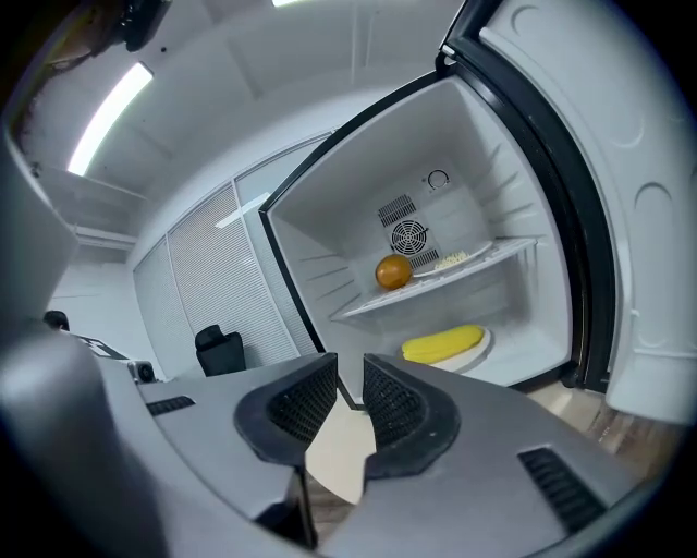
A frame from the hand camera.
Q: What's the camera's distance to the spot at (x=347, y=232)? Tell me briefly.
A: Estimated at 17.5 inches.
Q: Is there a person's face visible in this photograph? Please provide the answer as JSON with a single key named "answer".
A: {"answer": "no"}
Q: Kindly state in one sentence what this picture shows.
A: The picture shows a wide-angle view from a gripper positioned in front of an open small refrigerator holding a few food-like items in a brightly lit room.
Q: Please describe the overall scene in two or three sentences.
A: A gripper with two grey jaws and dark textured pads extends toward an open, white-lined refrigerator containing a round orange-brown item on a shelf and an elongated yellow item on a white plate below it. The refrigerator door stands open on the right. Behind it is a bright indoor room with a black chair, partitions with blinds and ceiling lights.
Q: Depth check: which is nearer the camera, the spot at (x=244, y=205) or the spot at (x=386, y=222)? Answer in a sentence.
A: The closer one is the spot at (x=386, y=222).
Q: Give the depth of the spot at (x=462, y=291) relative to the camera. Tell me briefly.
A: Somewhere near 13.2 inches.
Q: Depth reading at the point at (x=440, y=343)? Tell me briefly.
A: 10.7 inches, roughly.
